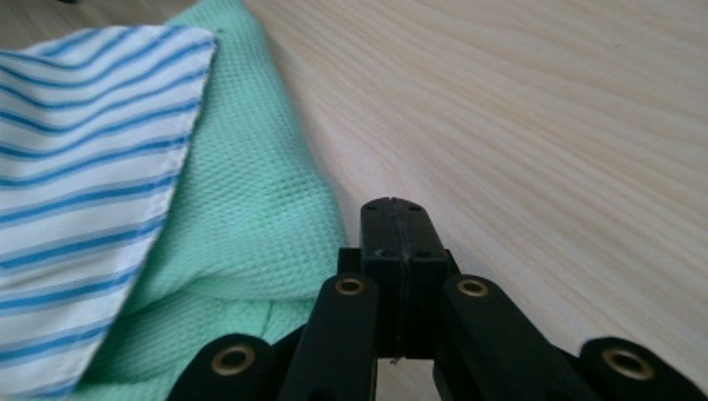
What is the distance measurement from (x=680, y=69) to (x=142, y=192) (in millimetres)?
235

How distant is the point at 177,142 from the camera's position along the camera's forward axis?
0.143m

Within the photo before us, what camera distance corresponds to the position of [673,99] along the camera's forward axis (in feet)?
0.509

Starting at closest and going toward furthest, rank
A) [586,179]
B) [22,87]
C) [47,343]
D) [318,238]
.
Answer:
[318,238]
[47,343]
[586,179]
[22,87]

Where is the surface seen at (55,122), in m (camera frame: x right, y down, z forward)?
(-0.135, -0.035, 0.164)

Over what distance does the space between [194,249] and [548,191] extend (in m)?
0.133

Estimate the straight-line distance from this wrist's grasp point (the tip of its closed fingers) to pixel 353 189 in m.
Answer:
0.037

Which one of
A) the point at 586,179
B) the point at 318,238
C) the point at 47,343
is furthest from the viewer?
the point at 586,179

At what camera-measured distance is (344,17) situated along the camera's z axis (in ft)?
0.639

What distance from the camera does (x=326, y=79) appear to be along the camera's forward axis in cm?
17.5

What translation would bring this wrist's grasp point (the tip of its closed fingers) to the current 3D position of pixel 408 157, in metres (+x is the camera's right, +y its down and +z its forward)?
(0.014, -0.024, 0.039)

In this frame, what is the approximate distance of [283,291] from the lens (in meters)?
0.090

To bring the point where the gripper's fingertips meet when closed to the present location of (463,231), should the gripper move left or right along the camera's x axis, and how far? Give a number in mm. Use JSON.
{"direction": "right", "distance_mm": 32}

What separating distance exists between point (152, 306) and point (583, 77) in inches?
7.95

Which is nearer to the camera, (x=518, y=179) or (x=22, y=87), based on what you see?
(x=518, y=179)

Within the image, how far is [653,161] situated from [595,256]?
0.051 meters

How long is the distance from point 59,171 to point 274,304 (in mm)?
120

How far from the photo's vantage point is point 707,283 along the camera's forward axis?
0.121 meters

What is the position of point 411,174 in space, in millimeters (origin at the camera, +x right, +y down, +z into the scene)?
(24, -10, 148)

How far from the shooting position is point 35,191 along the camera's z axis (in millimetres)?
144

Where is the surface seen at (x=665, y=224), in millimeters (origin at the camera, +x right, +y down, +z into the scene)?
(113, 9, 131)

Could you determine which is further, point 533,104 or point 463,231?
point 533,104

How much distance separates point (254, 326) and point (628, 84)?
0.183 meters

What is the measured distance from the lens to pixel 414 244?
0.076m

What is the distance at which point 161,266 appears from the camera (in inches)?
4.93

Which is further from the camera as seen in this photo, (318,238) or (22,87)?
(22,87)

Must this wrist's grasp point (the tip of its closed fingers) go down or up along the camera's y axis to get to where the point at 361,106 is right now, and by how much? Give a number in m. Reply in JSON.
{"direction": "up", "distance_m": 0.049}
